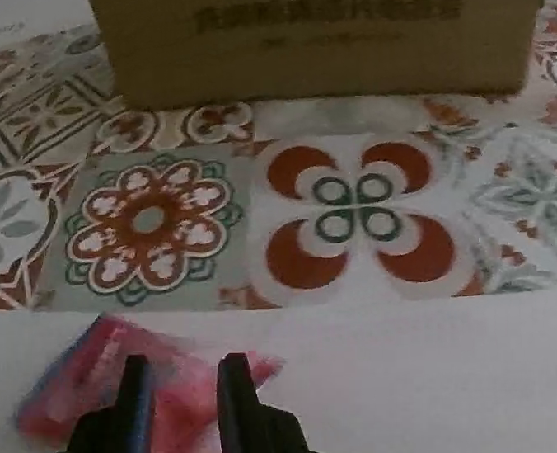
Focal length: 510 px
- camera-nearest of pixel <168, 418> and pixel <406, 92>: Pixel <168, 418>.
- which nearer pixel <7, 5> vs pixel <210, 293>: Pixel <210, 293>.
- pixel <325, 429> observed depth: 151 millimeters.
- pixel <250, 138> z-depth: 251 millimeters.
- measured depth of pixel <249, 92>: 264 millimeters.
- Euclidean distance pixel <168, 418> to pixel <210, 293>: 59 millimeters.
- Euclidean pixel <406, 92>–pixel <7, 5>: 462 millimeters.
